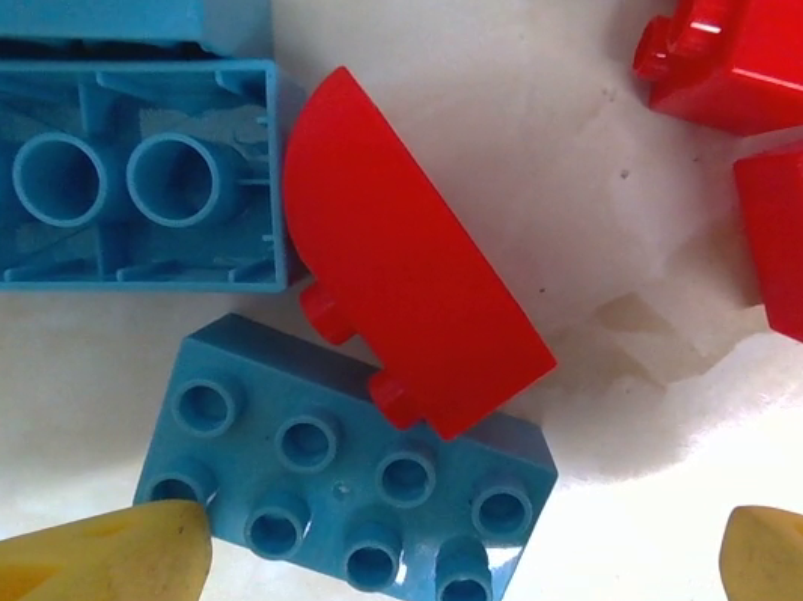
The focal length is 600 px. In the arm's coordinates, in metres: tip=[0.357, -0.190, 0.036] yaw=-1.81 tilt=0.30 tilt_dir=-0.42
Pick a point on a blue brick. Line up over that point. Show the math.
Blue brick: pixel (71, 0)
Spot straight below the gripper: (461, 514)
Gap right in the picture ≈ -0.048 m
Gap up in the picture ≈ 0.075 m
Picture right, in the arm's axes = (cos(yaw), sin(yaw)) = (cos(-1.81), sin(-1.81)) = (-0.237, -0.972)
Picture up, in the arm's axes = (-sin(yaw), cos(yaw)) = (0.972, -0.237)
Move = gap right * picture right + gap up * picture up = -0.048 * (-0.237, -0.972) + 0.075 * (0.972, -0.237) = (0.084, 0.029) m
Target = tip + move = (0.357, -0.190) + (0.084, 0.029) = (0.441, -0.161) m
Length of the move = sqrt(0.084^2 + 0.029^2) = 0.089 m
Lined up to begin with (within 0.02 m)? 0.089 >= 0.02, so no
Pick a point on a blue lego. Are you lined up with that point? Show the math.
Blue lego: pixel (134, 170)
Spot straight below the gripper: (461, 514)
Gap right in the picture ≈ -0.046 m
Gap up in the picture ≈ 0.056 m
Picture right, in the arm's axes = (cos(yaw), sin(yaw)) = (cos(-1.81), sin(-1.81)) = (-0.237, -0.972)
Picture up, in the arm's axes = (-sin(yaw), cos(yaw)) = (0.972, -0.237)
Move = gap right * picture right + gap up * picture up = -0.046 * (-0.237, -0.972) + 0.056 * (0.972, -0.237) = (0.065, 0.031) m
Target = tip + move = (0.357, -0.190) + (0.065, 0.031) = (0.422, -0.159) m
Length of the move = sqrt(0.065^2 + 0.031^2) = 0.072 m
Lined up (within 0.02 m)? 0.072 >= 0.02, so no
